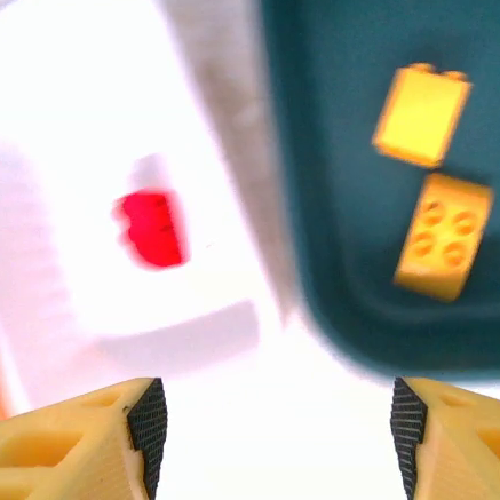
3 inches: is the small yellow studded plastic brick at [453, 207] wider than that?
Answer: no
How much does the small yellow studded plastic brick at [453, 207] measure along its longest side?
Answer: 2.4 inches
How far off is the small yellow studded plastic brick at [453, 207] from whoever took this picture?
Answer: 8.9 inches
